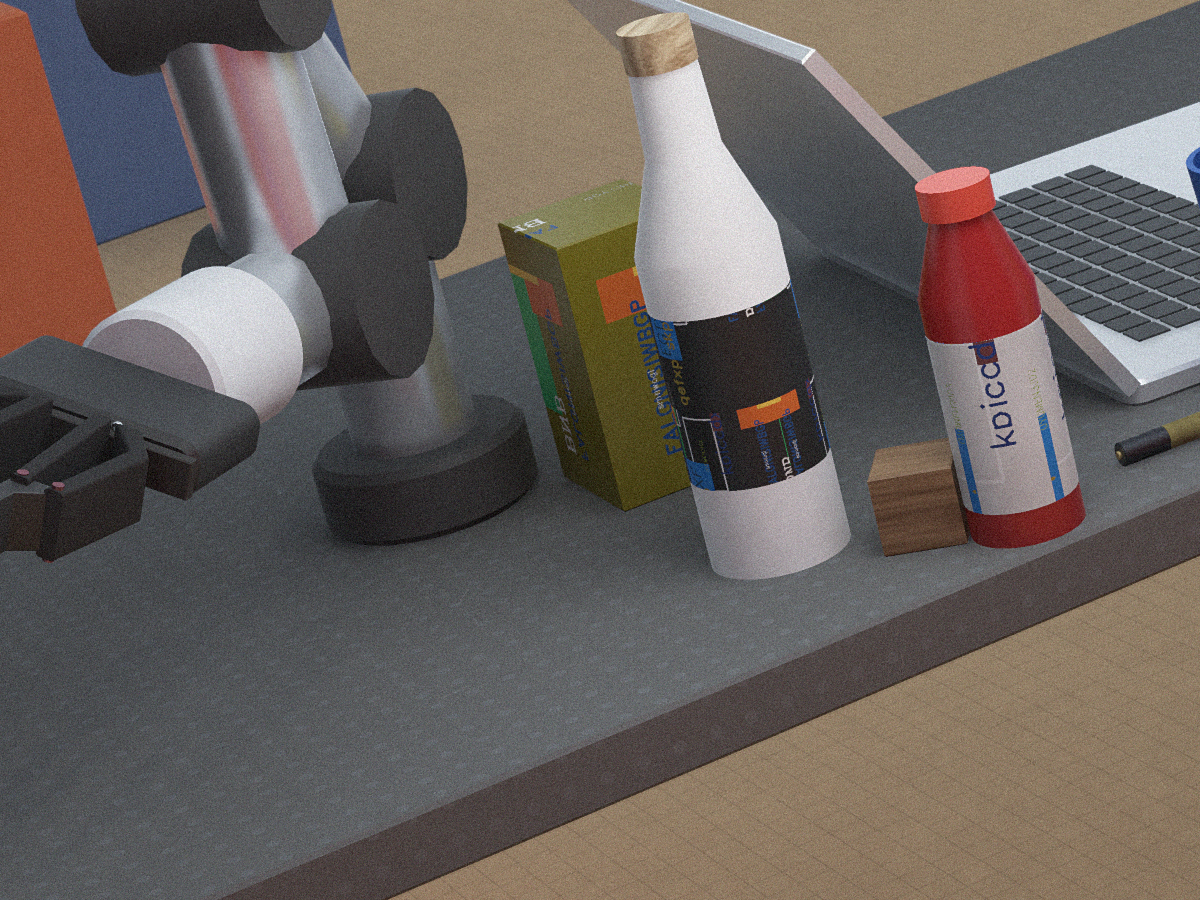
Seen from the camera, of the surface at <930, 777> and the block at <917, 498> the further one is the surface at <930, 777>.
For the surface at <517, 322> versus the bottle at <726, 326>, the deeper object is the surface at <517, 322>.
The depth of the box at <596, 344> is 5.5 feet.
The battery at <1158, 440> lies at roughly 5.2 feet from the camera.
